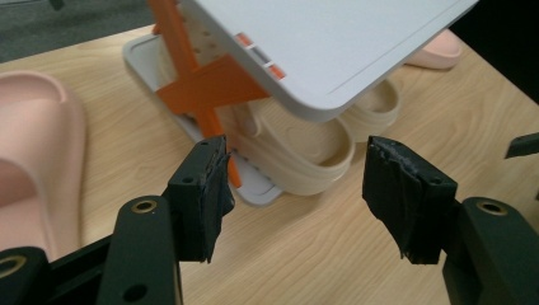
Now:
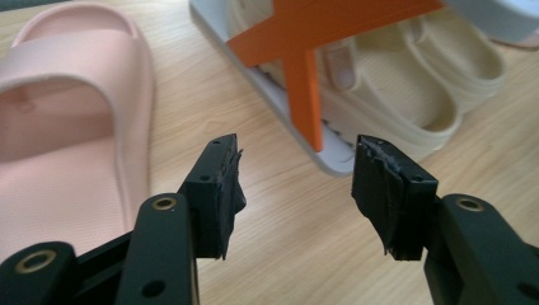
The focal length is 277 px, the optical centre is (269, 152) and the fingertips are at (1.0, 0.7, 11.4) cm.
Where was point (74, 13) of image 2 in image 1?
[4, 82]
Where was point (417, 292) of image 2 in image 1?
out of view
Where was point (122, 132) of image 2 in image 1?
[44, 192]
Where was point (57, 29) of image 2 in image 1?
out of view
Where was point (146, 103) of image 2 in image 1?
[77, 158]
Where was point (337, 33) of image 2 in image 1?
[234, 98]
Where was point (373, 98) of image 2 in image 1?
[274, 142]
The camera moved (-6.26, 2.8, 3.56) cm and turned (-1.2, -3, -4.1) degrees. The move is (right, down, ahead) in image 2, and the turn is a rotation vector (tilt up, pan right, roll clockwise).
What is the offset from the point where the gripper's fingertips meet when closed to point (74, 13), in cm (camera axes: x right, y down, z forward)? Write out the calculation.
Same point in image 1: (4, 82)
Lens distortion: small
Corrected for the turn = (4, 82) rotated by (1.2, 3, 4.1) degrees = (35, 62)
Disparity in y = 62 - 13 = 49 px
Pixels from centre = 62 - 152 = -90 px
Depth = (focal length * move down - pixels from centre * move ahead) / disparity = (277 * 2.8 - (-90) * 3.56) / 49 = (775.6 - (-320.4)) / 49 = 1096 / 49 = 22.4 cm
Right of the camera: about -16.0 cm
Down from the camera: about -11.4 cm
Offset = (right, down, depth) - fingertips = (-16.0, -11.4, 22.4) - (1.0, 0.7, 11.4) = (-17.0, -12.1, 11.0) cm
Is that point where the fingertips would close? no
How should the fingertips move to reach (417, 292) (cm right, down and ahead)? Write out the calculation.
Same point in image 1: out of view, so can't triangulate
Depth: about 22.1 cm
Right of the camera: about 11.9 cm
Down from the camera: about 11.3 cm
Offset = (right, down, depth) - fingertips = (11.9, 11.3, 22.1) - (1.0, 0.7, 11.4) = (10.9, 10.6, 10.7) cm
Is that point where the fingertips would close? no
